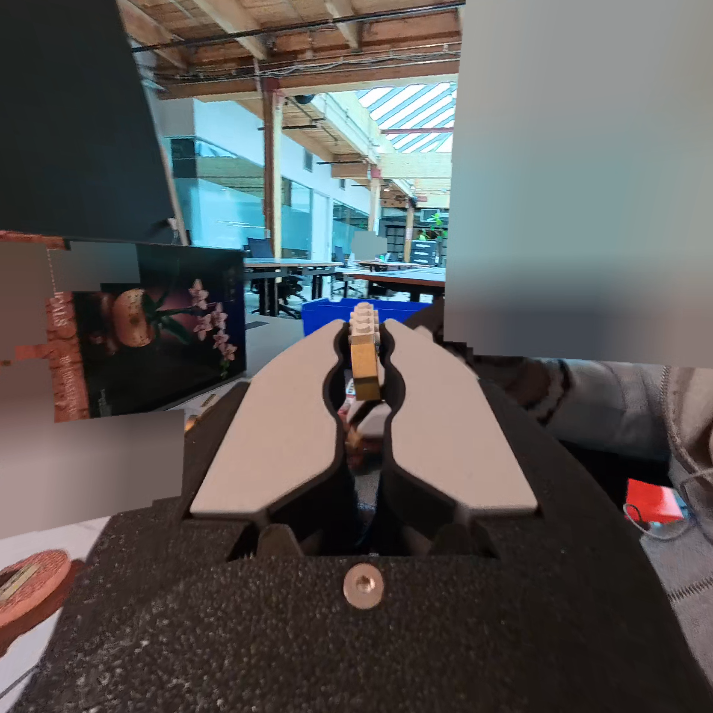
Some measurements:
**Is the point at x=116, y=181 further away from the camera than the point at x=537, y=395?
A) No
B) Yes**
B)

**How much distance lies between the point at x=116, y=181 and the point at x=537, y=395, point to point?
A) 15.5 in
B) 23.0 in**
B)

**What's the camera depth reading for the point at x=373, y=654?
A) 1.0 in
B) 0.3 in
C) 0.5 in
D) 1.7 in**
D)

**Please give distance of the point at x=373, y=654 from the point at x=333, y=661. (in inches)**
0.2 in.

